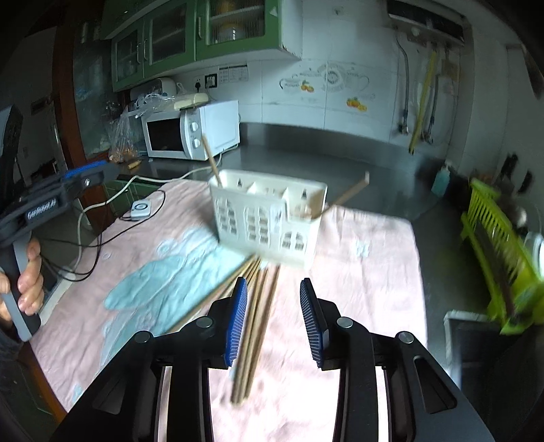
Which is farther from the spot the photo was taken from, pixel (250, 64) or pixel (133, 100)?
Pixel (133, 100)
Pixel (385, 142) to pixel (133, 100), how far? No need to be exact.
About 154 cm
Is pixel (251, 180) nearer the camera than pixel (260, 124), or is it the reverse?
Pixel (251, 180)
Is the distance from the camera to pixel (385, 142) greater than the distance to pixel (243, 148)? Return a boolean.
False
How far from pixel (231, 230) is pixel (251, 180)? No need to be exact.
About 10 cm
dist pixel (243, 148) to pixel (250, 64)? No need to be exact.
About 47 cm
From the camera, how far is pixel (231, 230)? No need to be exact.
About 39 cm
